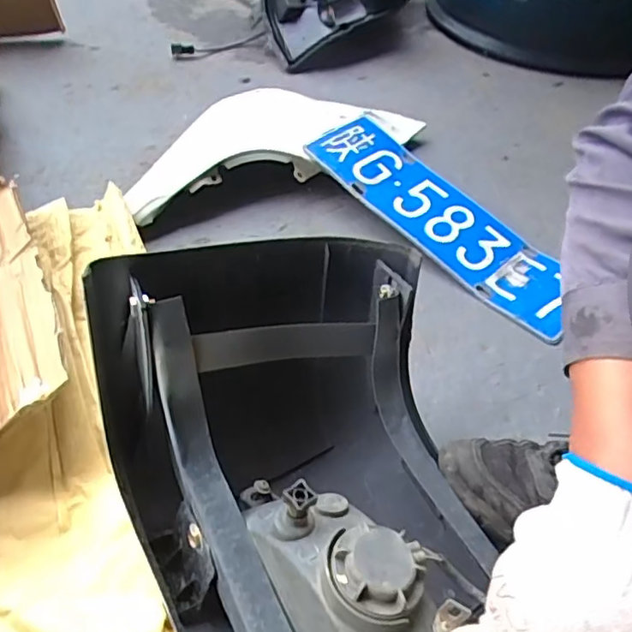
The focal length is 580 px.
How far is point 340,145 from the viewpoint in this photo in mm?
849

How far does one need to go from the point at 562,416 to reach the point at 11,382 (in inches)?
21.22

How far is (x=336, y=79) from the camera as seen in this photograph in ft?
3.799

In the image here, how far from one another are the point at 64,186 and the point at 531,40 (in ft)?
3.127

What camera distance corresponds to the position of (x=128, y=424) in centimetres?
46.2

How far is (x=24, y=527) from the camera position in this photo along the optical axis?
19.33 inches

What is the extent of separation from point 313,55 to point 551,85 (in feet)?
1.548

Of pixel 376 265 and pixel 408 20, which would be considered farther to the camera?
pixel 408 20

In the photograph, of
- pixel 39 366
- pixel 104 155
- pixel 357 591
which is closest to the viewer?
pixel 357 591

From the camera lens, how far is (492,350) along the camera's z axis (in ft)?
2.228

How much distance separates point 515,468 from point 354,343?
6.83 inches

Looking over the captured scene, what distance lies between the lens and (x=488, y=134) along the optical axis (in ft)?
3.291

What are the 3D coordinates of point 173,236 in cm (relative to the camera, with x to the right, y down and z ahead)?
(-19.2, -10.7, 77.9)

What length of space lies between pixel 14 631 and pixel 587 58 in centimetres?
132.7

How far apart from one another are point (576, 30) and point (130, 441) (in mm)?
1157

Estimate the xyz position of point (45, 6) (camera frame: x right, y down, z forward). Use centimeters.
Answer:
(-51.2, -58.7, 109.7)

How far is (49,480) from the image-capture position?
53.0 centimetres

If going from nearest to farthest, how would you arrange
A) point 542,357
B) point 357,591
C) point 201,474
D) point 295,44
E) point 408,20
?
point 357,591 < point 201,474 < point 542,357 < point 295,44 < point 408,20

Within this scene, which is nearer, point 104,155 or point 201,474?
point 201,474

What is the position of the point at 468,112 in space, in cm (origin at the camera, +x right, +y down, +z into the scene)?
(28.4, -37.8, 107.5)

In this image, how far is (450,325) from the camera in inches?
27.42

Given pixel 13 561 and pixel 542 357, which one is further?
pixel 542 357

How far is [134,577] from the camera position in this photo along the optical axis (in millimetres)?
465
